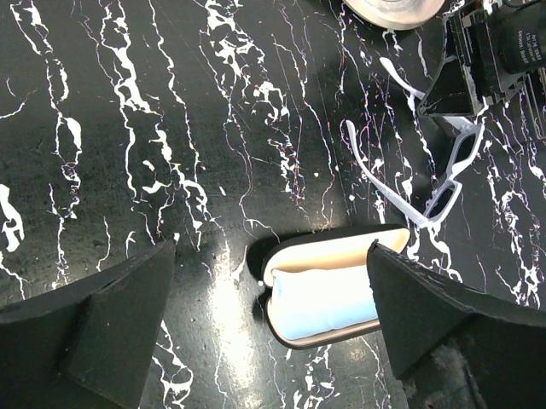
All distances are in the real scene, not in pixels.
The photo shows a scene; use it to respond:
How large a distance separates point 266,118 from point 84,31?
178 millimetres

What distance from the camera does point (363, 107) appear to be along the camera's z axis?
1.259 ft

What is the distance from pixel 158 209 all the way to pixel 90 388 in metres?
0.22

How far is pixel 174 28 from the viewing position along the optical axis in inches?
12.40

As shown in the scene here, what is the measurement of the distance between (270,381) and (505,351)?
291mm

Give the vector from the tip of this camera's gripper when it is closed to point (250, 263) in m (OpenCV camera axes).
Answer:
(-0.021, 0.034, 0.169)

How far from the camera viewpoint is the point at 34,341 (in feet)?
0.21

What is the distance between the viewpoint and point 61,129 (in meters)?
0.27

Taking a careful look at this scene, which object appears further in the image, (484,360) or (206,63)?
(206,63)

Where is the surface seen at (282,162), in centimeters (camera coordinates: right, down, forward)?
(0.9, -4.6, 34.1)

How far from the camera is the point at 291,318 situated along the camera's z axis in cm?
30.5

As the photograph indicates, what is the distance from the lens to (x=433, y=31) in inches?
17.22

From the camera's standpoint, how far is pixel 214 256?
30.7 centimetres

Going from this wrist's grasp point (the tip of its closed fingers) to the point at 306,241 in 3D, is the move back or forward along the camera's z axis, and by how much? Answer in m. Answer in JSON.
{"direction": "forward", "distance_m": 0.138}

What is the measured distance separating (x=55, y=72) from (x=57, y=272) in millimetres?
166

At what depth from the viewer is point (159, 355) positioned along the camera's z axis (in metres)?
0.28

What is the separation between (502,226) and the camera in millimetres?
447

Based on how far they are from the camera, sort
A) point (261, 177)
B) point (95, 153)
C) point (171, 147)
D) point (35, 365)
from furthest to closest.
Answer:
point (261, 177) → point (171, 147) → point (95, 153) → point (35, 365)

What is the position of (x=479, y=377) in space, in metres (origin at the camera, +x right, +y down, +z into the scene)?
(0.043, 0.036, 0.070)

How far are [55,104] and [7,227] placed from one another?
0.348 feet

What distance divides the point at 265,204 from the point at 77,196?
0.17m

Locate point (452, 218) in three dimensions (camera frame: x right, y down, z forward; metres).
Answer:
(0.225, 0.014, 0.416)

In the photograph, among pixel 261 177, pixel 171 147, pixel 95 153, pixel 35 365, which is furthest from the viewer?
pixel 261 177

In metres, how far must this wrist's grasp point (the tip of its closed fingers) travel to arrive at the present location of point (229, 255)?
0.17

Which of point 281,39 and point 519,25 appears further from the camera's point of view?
point 281,39

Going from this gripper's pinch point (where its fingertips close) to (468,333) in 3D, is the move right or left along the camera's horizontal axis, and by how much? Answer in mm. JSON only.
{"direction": "right", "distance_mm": 45}

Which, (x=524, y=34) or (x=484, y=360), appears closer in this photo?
(x=484, y=360)
